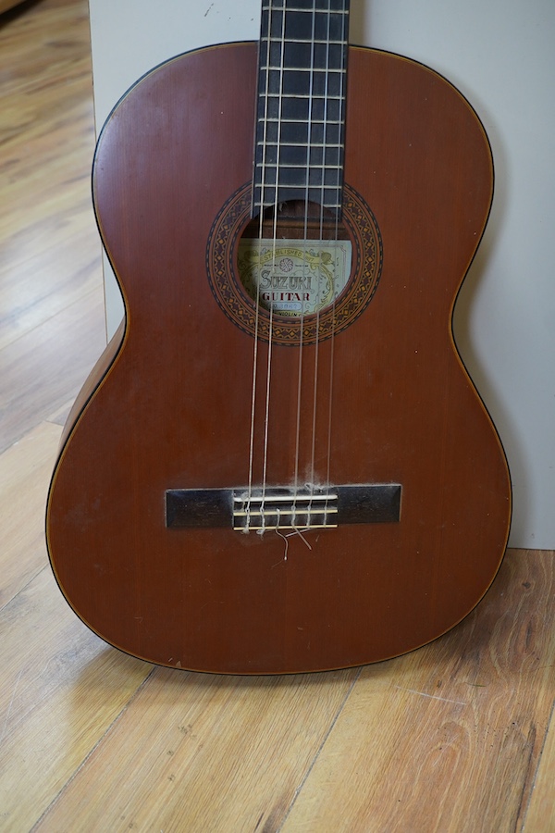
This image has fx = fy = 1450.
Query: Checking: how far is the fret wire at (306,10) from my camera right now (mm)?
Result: The range from the camera to the fret wire at (306,10) is 1039 mm.
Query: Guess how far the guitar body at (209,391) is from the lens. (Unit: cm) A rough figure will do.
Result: Along the camera's viewing axis, the guitar body at (209,391) is 112 cm out.
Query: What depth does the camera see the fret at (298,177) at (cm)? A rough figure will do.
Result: From the viewpoint of this photo, the fret at (298,177) is 107 cm away.
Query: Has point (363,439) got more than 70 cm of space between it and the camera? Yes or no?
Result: yes
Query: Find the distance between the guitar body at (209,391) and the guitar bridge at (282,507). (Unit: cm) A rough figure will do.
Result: A string stretched from the guitar body at (209,391) to the guitar bridge at (282,507) would measure 11 cm.
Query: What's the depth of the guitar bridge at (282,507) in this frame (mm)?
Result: Along the camera's viewing axis, the guitar bridge at (282,507) is 1145 mm out.
